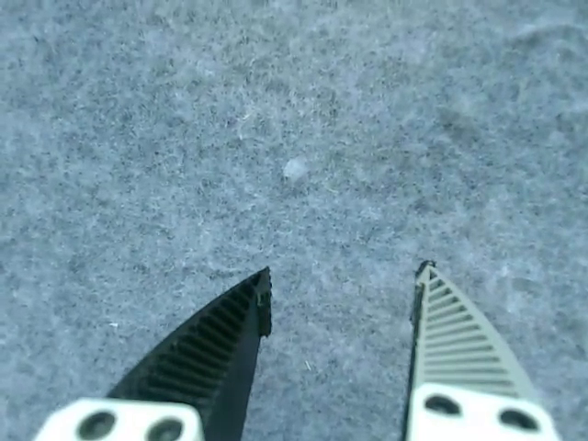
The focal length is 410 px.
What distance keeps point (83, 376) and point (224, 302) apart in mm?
84

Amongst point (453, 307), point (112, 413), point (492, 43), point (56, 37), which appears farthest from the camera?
point (56, 37)

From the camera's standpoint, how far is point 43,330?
0.158 metres

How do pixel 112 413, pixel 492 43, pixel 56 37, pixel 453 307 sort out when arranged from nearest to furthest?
pixel 112 413, pixel 453 307, pixel 492 43, pixel 56 37

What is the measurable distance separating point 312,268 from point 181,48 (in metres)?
0.087

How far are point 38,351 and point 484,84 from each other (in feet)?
0.603

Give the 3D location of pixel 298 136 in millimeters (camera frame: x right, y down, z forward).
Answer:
(1, -29, 138)

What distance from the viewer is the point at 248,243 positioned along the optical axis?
0.470ft

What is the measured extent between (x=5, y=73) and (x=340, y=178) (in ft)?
0.422

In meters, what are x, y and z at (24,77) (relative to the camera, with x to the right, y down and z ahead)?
(-0.098, -0.053, 0.151)

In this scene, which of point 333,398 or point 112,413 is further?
point 333,398

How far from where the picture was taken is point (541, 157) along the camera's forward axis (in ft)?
0.418

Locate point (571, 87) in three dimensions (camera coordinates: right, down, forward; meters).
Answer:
(0.083, -0.040, 0.124)

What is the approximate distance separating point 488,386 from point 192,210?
0.345 ft

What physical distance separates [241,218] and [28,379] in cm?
10.7

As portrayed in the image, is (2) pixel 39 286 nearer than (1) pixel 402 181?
No

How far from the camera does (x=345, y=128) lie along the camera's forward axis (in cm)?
13.5

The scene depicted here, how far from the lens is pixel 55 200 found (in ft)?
0.501

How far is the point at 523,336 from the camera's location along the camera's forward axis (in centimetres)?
13.2

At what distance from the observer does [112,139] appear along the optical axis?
0.484 ft

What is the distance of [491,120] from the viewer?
129 mm

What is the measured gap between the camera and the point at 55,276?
0.155 meters

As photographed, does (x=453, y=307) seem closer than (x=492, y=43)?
Yes
